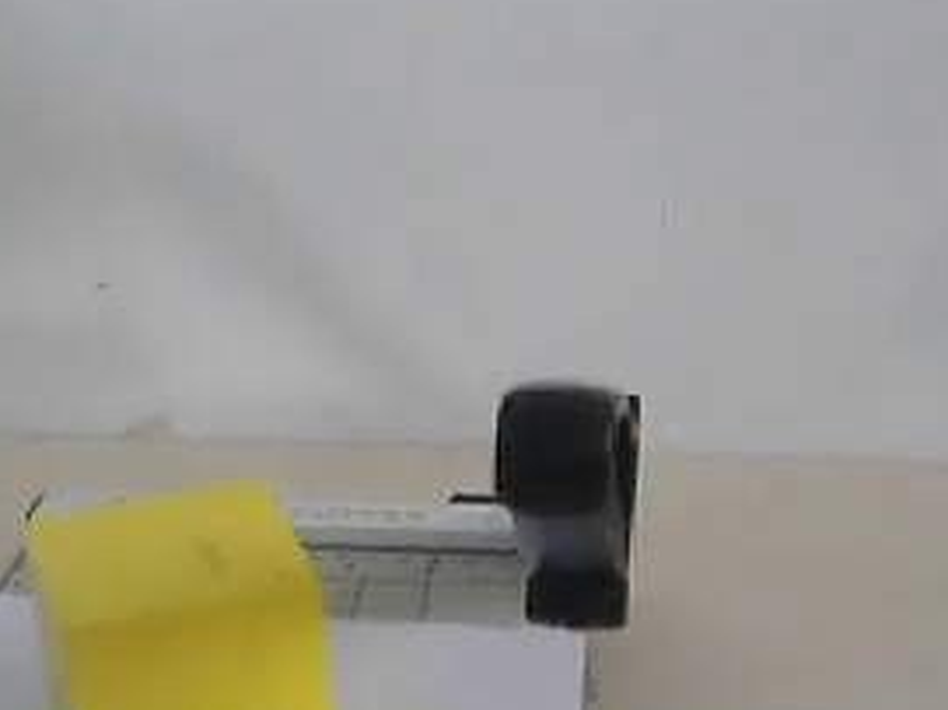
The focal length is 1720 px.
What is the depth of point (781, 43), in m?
0.61
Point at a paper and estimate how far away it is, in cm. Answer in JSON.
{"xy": [180, 603], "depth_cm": 40.0}
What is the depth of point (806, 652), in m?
0.57
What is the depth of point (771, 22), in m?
0.61
